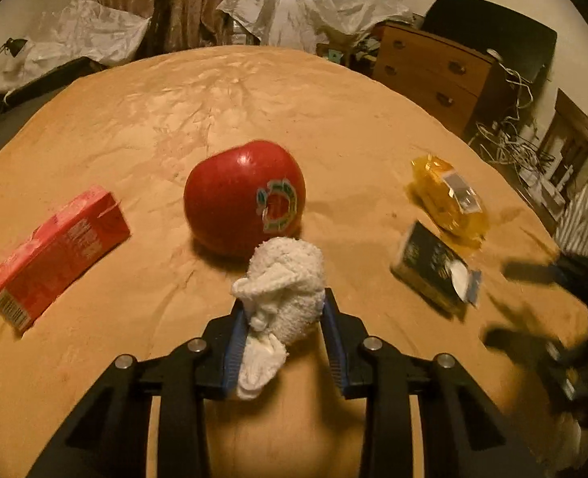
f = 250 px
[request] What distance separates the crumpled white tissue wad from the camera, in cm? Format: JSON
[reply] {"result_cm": 9.5}
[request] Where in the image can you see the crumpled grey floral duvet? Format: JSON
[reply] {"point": null}
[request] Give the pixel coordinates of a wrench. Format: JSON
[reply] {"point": null}
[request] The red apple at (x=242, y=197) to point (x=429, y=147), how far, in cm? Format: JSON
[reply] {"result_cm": 35.5}
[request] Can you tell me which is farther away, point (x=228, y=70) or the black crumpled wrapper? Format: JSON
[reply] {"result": null}
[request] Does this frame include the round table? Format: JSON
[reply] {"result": true}
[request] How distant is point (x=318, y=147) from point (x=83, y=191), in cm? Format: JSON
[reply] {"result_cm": 26.7}
